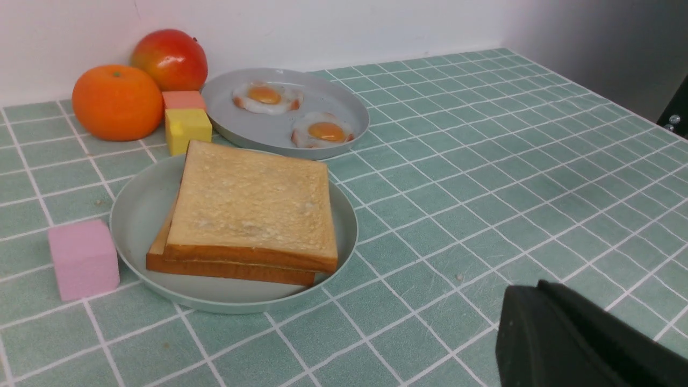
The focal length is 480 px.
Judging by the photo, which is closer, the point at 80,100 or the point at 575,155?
the point at 80,100

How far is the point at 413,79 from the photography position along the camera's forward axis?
2.659 feet

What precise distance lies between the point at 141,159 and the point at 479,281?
330mm

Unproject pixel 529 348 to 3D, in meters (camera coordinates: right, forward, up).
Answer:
(0.034, 0.091, -0.028)

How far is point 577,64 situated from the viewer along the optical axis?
1243 mm

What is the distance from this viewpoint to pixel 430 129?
26.21 inches

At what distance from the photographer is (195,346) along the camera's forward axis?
12.30 inches

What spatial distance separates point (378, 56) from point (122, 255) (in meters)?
0.558

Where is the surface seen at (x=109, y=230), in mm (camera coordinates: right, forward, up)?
(-160, 329, -21)

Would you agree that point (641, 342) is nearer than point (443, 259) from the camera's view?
Yes

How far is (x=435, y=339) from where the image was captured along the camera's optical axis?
1.178 feet

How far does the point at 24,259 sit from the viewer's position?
34.0 cm

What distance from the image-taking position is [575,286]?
1.460 feet

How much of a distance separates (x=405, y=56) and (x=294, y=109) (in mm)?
299

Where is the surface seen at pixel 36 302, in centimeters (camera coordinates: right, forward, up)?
(-20.0, 31.4, -6.7)

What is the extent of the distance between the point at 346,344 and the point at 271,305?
5.9cm

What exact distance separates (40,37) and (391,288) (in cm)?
41.3

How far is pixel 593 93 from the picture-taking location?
0.923 metres

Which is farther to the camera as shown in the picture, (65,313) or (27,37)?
(27,37)

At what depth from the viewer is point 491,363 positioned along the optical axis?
35.2 centimetres

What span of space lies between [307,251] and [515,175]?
0.356m

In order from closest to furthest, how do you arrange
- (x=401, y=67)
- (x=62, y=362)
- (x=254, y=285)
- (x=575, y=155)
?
1. (x=62, y=362)
2. (x=254, y=285)
3. (x=575, y=155)
4. (x=401, y=67)

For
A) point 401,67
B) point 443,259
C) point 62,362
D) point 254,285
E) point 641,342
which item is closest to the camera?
point 641,342
